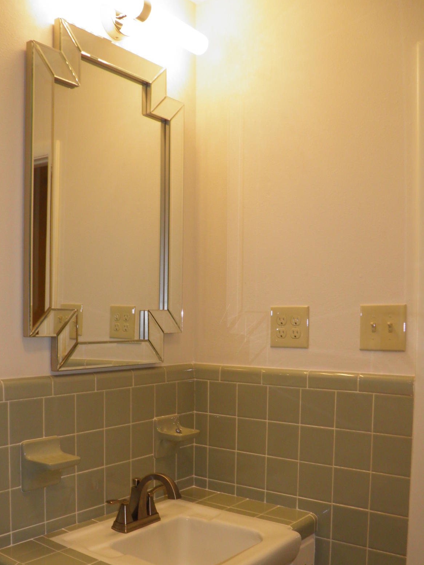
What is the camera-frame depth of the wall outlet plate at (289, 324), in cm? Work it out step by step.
Opposite edges: (289, 306), (289, 347)
Actual size across the view ~ 12.6 cm
Size in the image = 347 - 306 = 41 px
Focal length ~ 590 px
Depth = focal length * actual size / size in the image = 590 * 12.6 / 41 = 181.3 cm
